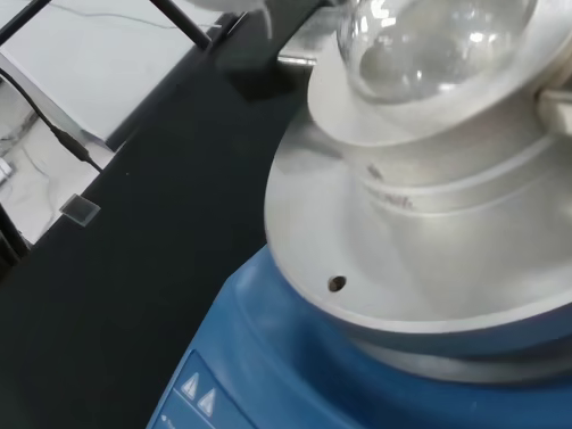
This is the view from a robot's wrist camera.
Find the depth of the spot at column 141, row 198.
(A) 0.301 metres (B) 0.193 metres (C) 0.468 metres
(C) 0.468 metres
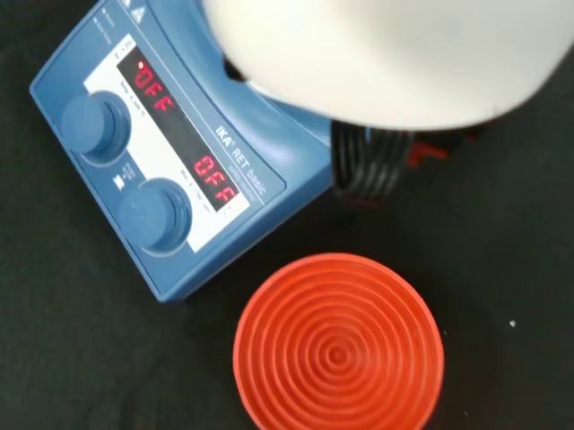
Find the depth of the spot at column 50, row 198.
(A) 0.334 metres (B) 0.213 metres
(A) 0.334 metres
